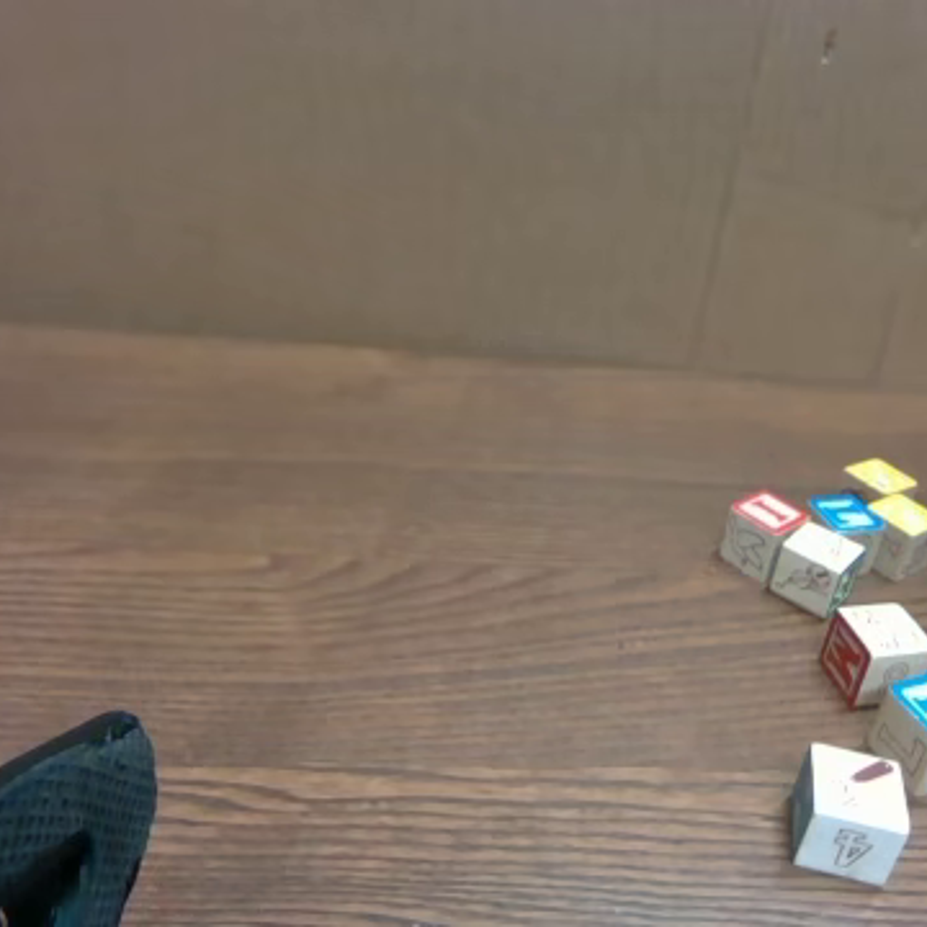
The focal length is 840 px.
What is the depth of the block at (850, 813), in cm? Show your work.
True size ~ 4.0 cm
Edges: (835, 875), (865, 755)
Size in the image = sqrt((865 - 835)**2 + (875 - 755)**2) = 124 px
Distance from the camera = focal length * true size / size in the image = 840 * 4.0 / 124 = 27.1 cm
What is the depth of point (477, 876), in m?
0.261
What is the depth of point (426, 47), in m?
0.518
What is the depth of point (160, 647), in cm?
32.7
